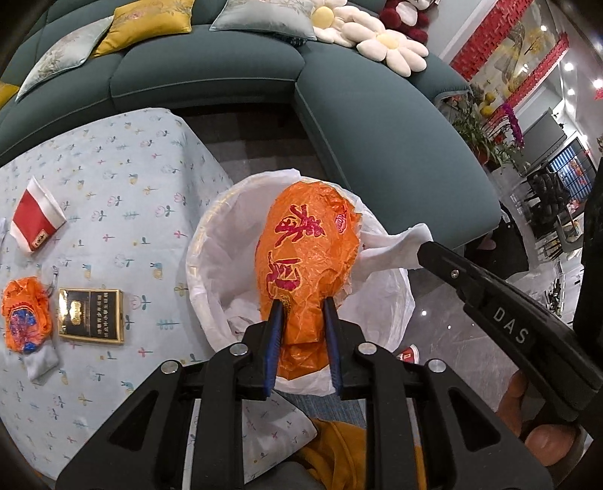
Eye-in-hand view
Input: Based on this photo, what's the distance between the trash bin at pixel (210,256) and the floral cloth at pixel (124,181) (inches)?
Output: 7
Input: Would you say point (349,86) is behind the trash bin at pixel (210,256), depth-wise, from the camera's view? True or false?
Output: True
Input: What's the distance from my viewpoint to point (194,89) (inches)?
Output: 23
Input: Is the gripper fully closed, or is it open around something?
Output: Partly open, around an orange bag
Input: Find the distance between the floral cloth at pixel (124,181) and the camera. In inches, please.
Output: 9
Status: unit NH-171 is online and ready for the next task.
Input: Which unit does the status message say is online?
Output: The status message says unit NH-171 is online.
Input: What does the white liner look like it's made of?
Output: Thin plastic
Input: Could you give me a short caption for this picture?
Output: A gripper holds a crumpled orange bag over a white-lined bin beside a cloth-covered table and a sofa.
